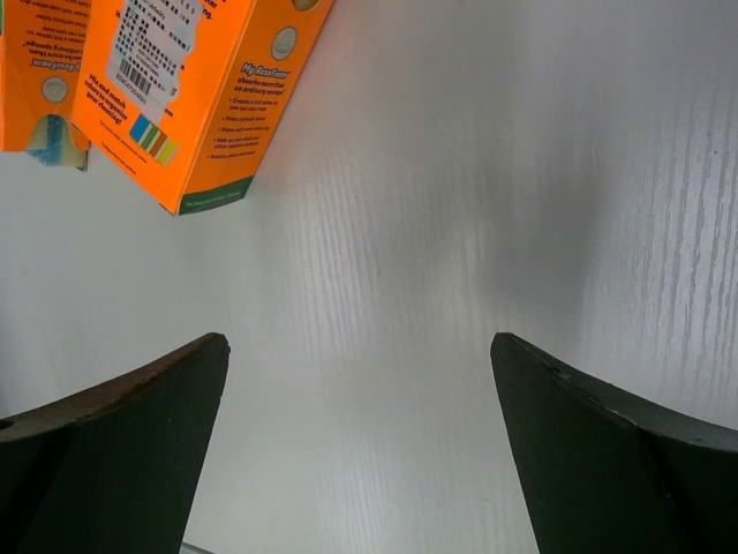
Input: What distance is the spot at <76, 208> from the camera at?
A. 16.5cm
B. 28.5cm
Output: B
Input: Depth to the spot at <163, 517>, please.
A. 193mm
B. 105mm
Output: B
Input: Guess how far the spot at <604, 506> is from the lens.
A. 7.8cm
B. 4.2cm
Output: A
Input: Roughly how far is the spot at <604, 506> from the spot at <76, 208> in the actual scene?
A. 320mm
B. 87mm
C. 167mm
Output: A
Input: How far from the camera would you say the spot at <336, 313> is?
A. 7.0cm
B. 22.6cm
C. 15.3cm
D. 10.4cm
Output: B
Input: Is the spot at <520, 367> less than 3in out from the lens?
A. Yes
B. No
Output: B
